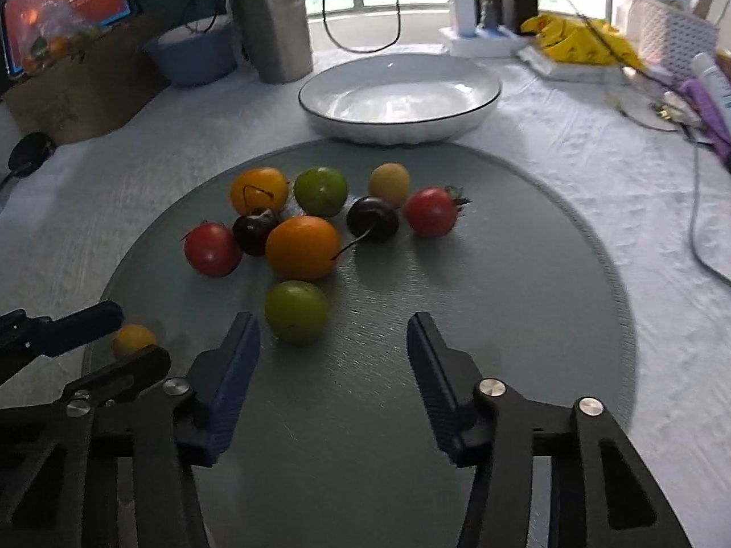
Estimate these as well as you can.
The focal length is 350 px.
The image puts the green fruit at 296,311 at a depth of 6in.
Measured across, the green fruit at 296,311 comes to 1in.
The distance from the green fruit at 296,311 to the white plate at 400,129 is 6in.
